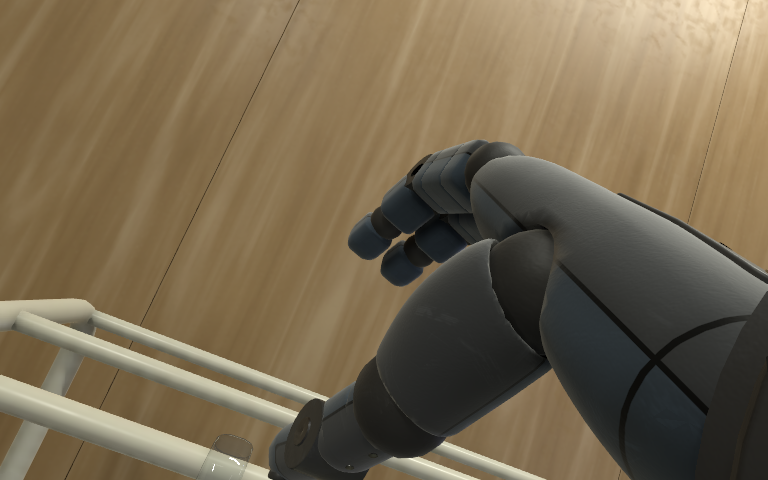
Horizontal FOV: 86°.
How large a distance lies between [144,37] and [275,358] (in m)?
0.516

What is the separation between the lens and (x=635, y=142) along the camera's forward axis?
0.720 metres

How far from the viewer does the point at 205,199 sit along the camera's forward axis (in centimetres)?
60.3

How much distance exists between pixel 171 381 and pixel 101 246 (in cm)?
34.8

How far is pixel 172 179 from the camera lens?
1.968 ft

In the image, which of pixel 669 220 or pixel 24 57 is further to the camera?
pixel 24 57

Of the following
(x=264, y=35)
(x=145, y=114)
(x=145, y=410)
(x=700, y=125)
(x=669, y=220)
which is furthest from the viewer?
(x=700, y=125)

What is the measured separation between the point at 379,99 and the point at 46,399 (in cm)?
56.5

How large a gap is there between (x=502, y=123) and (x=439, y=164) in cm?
60.5

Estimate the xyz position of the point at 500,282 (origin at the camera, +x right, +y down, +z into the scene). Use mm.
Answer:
(20, 7, 71)

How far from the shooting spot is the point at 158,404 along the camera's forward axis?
1.845 feet

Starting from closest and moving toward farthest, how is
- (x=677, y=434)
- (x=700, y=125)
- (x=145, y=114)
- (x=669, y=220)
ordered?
(x=677, y=434)
(x=669, y=220)
(x=145, y=114)
(x=700, y=125)

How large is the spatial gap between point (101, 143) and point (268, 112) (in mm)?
239

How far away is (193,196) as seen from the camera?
601 mm

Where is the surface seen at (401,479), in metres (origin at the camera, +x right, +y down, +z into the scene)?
(0.025, 0.347, 0.597)

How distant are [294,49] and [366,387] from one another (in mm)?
666

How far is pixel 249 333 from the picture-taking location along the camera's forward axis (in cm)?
59.0

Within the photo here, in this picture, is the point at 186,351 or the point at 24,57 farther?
the point at 24,57

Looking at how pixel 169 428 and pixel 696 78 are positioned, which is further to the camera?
pixel 696 78

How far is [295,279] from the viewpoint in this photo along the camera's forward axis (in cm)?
60.8

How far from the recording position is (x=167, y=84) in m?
0.615

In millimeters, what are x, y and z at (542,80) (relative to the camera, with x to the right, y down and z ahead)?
(272, -274, 707)

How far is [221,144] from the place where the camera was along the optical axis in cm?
61.6
